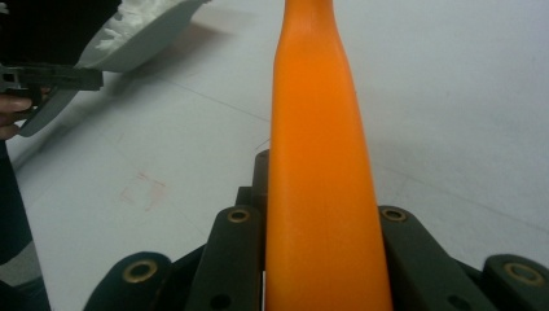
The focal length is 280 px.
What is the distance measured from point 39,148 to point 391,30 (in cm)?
42.4

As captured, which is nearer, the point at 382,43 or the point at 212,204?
the point at 212,204

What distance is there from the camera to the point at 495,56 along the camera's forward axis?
0.169m

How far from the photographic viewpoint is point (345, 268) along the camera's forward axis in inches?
2.44

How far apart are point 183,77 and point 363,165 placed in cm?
28.0

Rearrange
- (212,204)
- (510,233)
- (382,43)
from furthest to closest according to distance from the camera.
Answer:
(382,43)
(212,204)
(510,233)

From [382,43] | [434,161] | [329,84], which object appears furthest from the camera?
[382,43]

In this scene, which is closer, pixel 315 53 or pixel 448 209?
pixel 315 53

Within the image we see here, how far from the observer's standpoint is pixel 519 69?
0.158 m

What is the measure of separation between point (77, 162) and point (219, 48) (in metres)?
0.197

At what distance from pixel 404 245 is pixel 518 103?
5.39 inches

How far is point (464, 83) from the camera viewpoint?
167 millimetres

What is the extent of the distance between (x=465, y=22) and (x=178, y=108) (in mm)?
247

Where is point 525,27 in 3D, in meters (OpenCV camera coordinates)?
(0.154, -0.078, 0.172)

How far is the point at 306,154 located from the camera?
0.077m

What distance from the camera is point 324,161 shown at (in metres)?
0.075

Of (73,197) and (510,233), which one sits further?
(73,197)

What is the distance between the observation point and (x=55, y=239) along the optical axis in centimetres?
24.3

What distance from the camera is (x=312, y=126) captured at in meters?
0.081

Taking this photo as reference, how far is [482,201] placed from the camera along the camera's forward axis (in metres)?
0.131

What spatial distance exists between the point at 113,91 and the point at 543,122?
415 mm

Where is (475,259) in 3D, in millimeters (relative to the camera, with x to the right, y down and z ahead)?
(87, 45, 121)

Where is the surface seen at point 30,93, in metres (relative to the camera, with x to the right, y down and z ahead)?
(-0.267, -0.067, 0.306)
